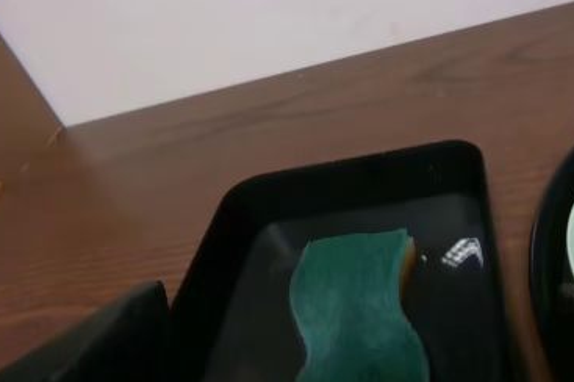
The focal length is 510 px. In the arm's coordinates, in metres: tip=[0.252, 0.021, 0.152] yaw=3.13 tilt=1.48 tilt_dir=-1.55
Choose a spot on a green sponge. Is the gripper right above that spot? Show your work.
Green sponge: pixel (363, 371)
Spot straight below the gripper: below the picture
Offset right in the picture ≈ -0.036 m
Offset up in the picture ≈ 0.078 m
Picture right, in the arm's axes = (cos(yaw), sin(yaw)) = (cos(3.13), sin(3.13)) = (-1.000, 0.012)
Picture up, in the arm's axes = (-sin(yaw), cos(yaw)) = (-0.012, -1.000)
Move = offset right × picture right + offset up × picture up = -0.036 × (-1.000, 0.012) + 0.078 × (-0.012, -1.000) = (0.035, -0.078) m
Goal = tip + move = (0.252, 0.021) + (0.035, -0.078) = (0.287, -0.057) m
Length of the move = √(0.035² + (-0.078)²) = 0.085 m
Lined up (within 0.02 m)? 0.085 ≥ 0.02, so no
